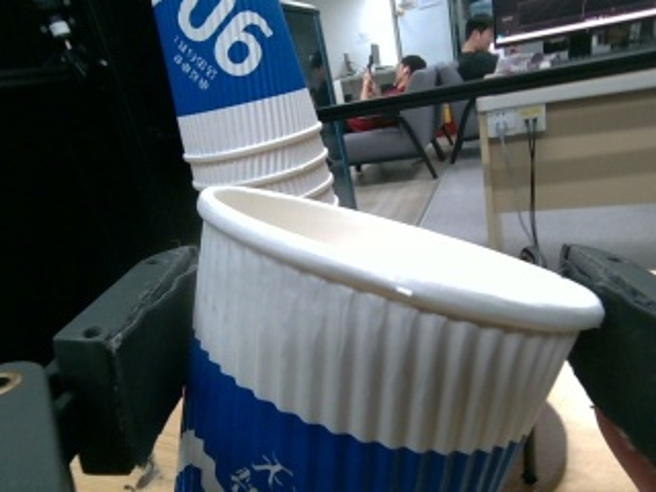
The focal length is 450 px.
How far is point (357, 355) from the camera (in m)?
0.056
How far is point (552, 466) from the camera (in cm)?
25.2
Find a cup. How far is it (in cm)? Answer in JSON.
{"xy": [359, 390], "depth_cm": 5.7}
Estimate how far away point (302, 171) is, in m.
0.231
